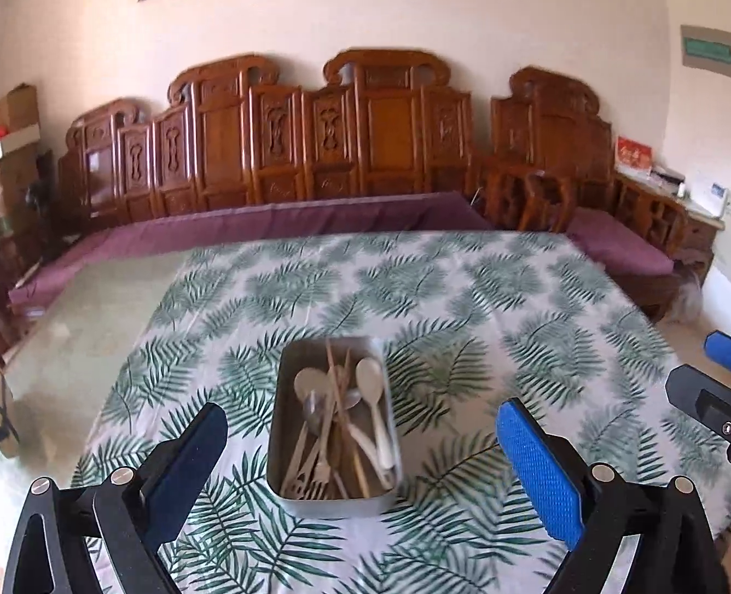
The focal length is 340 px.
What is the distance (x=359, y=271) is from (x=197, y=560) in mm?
540

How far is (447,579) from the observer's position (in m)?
0.215

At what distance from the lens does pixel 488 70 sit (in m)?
1.158

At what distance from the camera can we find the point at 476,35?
42.48 inches

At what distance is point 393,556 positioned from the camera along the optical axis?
0.239m

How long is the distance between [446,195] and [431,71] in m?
0.547

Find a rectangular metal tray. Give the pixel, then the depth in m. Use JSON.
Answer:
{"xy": [331, 503], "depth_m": 0.244}

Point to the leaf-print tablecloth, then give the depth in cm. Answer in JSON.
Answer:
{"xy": [472, 309], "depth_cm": 53.8}

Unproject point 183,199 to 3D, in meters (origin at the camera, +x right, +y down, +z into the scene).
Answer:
(-0.804, -0.440, 1.295)

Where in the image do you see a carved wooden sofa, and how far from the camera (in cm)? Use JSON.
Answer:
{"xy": [363, 145], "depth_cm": 126.4}

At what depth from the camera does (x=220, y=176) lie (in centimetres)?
127.6

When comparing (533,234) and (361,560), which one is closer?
(361,560)

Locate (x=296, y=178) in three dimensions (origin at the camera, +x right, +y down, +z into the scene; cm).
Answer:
(-28.2, -48.6, 130.0)

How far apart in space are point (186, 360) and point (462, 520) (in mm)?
425

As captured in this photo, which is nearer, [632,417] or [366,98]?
[632,417]

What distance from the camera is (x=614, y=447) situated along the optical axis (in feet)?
0.994

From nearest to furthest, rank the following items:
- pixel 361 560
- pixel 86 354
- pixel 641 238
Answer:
pixel 361 560
pixel 86 354
pixel 641 238

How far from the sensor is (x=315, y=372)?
0.392 metres

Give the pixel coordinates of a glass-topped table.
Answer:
[90, 320]

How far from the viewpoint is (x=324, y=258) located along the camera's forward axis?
2.243 feet

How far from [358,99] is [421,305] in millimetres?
1041
